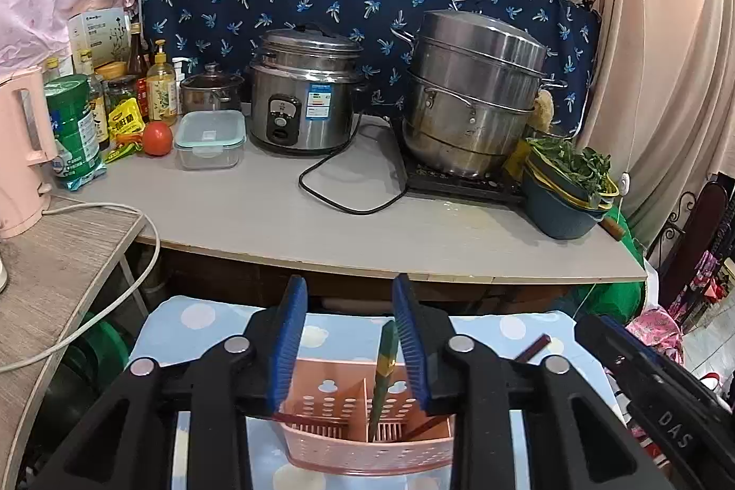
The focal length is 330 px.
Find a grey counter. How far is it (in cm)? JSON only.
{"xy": [348, 236], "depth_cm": 51.2}
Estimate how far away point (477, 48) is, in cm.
49.7
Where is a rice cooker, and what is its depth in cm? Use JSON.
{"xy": [303, 93], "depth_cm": 61.8}
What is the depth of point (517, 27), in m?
0.782
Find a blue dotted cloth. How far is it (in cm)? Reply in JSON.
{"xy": [200, 320], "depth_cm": 37.7}
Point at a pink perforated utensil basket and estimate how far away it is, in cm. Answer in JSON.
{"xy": [369, 452], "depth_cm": 18.1}
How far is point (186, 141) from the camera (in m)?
0.565
